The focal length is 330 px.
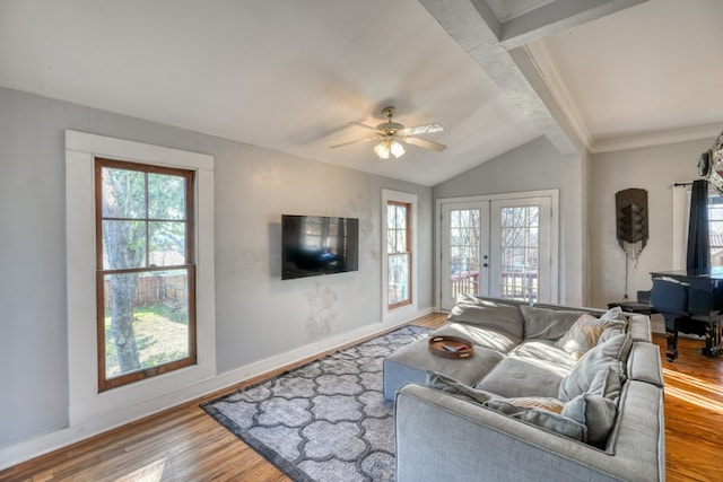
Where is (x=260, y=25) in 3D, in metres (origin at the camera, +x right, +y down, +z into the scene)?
(-0.62, -1.31, 2.00)

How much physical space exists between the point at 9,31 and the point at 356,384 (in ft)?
10.9

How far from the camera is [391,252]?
521cm

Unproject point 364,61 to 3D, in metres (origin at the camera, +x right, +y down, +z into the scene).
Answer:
(0.02, -1.36, 2.48)

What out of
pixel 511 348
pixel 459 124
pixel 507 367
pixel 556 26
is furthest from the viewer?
pixel 459 124

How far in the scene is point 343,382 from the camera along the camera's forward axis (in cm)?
312

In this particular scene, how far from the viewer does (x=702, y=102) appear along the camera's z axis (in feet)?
11.7

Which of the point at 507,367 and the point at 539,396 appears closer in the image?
the point at 539,396

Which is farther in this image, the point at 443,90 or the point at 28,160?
the point at 443,90

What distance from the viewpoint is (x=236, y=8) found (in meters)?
1.86

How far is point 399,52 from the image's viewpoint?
2.48 m

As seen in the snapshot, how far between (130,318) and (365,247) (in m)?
2.82

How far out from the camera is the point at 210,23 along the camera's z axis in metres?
1.92

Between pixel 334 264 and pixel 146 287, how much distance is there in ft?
6.42

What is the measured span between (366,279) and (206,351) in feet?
7.51

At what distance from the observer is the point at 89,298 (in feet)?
7.69

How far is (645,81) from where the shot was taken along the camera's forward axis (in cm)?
327

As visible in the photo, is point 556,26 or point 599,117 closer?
point 556,26

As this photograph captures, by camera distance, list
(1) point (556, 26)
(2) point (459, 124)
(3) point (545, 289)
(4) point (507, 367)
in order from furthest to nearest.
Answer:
(3) point (545, 289)
(2) point (459, 124)
(4) point (507, 367)
(1) point (556, 26)

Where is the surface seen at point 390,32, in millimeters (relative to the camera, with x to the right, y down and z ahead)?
(200, -1449, 2279)

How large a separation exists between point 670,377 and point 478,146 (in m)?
3.38

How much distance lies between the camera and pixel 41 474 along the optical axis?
198 cm

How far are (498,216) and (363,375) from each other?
3.45 m
